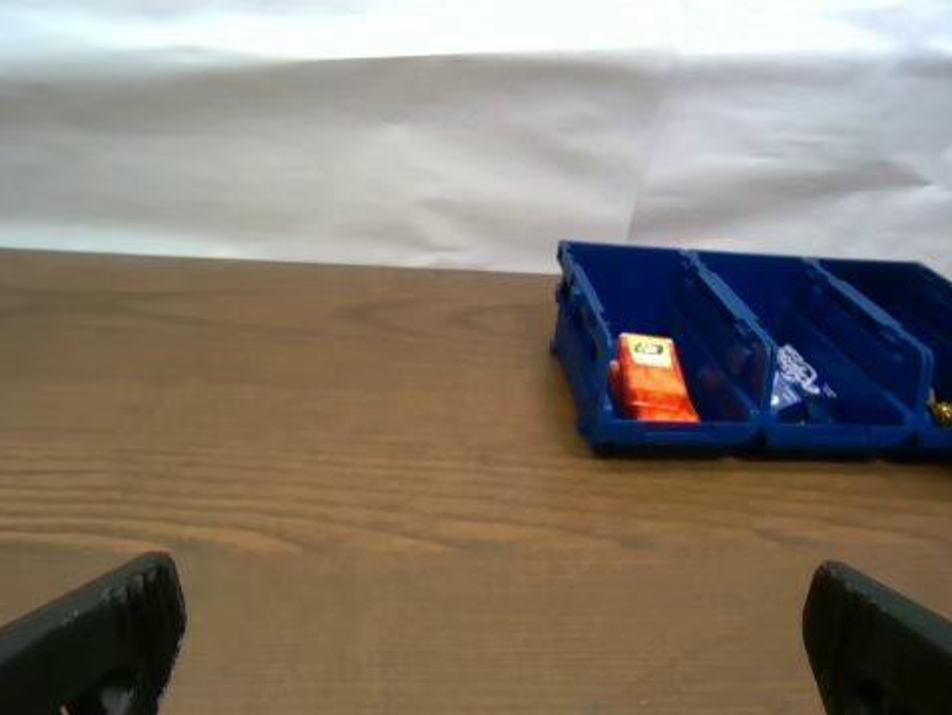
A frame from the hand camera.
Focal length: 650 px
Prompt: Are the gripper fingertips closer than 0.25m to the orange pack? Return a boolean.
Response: false

